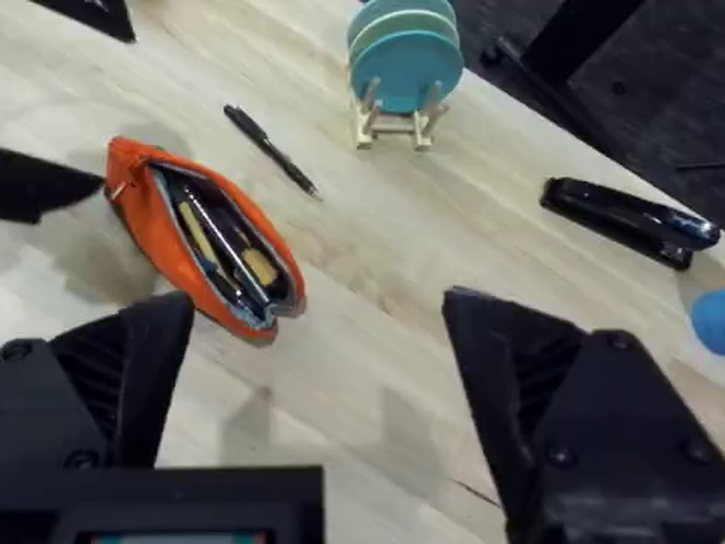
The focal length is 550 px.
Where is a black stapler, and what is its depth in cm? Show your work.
Position in the image: (624, 222)
Edge pixels: (549, 178), (701, 249)
Apparent span = sqrt((701 - 549)^2 + (249 - 178)^2) = 168 px
Actual span ≈ 17.2 cm
Depth = focal length * actual span / apparent span = 550 * 17.2 / 168 = 56.3 cm
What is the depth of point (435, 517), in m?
0.518
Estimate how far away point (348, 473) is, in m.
0.517
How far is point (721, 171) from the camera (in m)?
1.757
